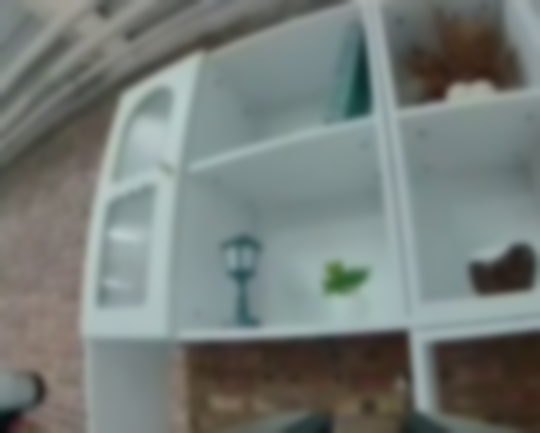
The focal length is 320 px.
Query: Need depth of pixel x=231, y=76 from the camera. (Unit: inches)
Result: 33.0 inches
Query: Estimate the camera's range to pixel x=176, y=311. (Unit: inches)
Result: 22.4 inches
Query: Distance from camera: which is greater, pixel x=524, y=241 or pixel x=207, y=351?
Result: Pixel x=207, y=351
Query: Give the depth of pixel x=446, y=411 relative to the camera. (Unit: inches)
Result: 20.9 inches
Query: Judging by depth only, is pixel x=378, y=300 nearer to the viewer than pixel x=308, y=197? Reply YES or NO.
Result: YES
